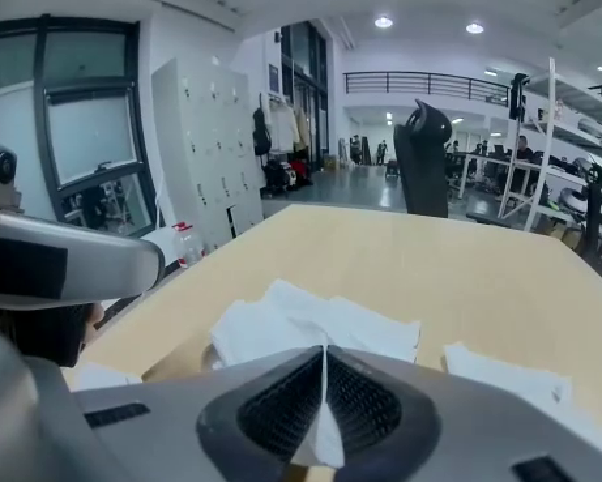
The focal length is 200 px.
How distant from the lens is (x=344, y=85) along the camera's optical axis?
14.564ft

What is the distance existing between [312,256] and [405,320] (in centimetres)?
21.6

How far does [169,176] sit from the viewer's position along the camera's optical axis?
156.6 centimetres

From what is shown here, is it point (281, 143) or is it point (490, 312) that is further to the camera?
point (281, 143)

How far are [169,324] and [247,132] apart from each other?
2.100m

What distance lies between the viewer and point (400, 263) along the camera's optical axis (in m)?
0.345

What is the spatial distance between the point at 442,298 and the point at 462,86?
6.335 metres

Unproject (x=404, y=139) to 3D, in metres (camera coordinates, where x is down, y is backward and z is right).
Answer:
(-0.382, -0.626, 0.369)

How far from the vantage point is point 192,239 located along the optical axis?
1.535 m

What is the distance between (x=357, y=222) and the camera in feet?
1.771

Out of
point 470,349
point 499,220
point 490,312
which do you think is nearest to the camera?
point 470,349

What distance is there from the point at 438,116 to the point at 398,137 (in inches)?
9.68

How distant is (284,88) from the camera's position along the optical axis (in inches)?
128.35

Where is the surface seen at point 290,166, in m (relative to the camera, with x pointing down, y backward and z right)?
(-1.183, -3.074, -0.180)

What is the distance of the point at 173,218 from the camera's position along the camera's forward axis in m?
1.813

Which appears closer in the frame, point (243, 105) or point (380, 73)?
point (243, 105)

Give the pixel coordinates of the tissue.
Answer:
(323, 421)

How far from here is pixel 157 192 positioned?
1706 millimetres
